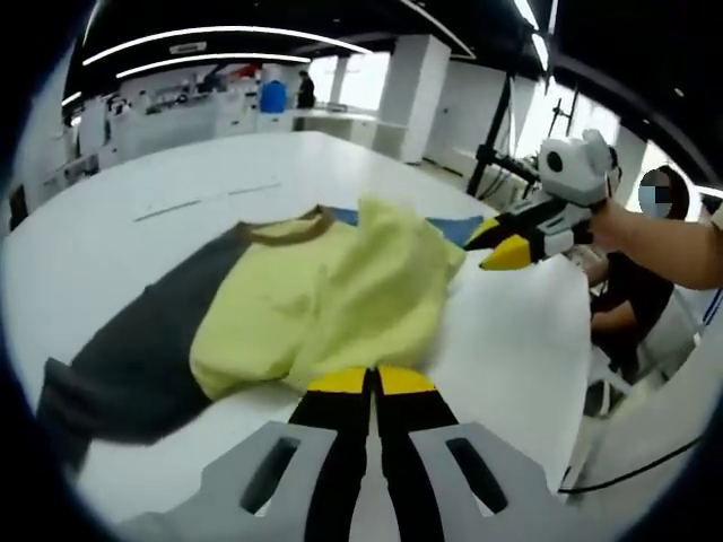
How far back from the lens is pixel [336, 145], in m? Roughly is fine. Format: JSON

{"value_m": 0.78}

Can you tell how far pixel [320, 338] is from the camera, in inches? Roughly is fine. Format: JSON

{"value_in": 6}

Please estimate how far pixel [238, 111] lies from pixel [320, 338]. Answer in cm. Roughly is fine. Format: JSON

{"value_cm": 239}

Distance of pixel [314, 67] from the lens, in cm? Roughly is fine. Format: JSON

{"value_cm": 434}

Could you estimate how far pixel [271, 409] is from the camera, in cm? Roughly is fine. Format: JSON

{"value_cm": 13}

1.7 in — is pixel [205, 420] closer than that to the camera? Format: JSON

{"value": false}

